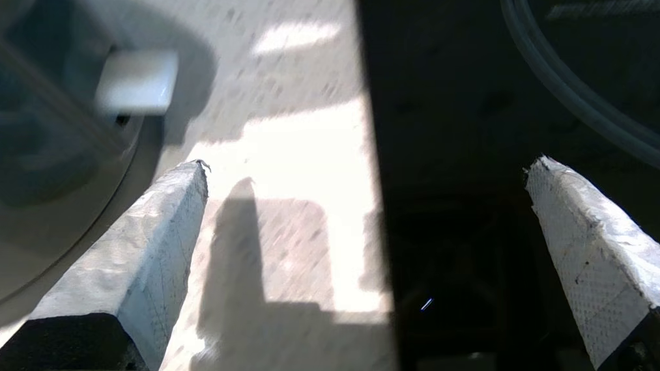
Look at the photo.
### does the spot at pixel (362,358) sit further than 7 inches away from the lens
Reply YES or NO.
NO

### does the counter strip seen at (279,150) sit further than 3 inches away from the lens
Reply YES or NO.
YES

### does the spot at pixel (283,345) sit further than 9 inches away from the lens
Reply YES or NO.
NO

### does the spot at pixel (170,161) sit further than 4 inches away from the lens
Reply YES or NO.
YES

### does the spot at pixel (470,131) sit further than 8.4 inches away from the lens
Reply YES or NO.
NO

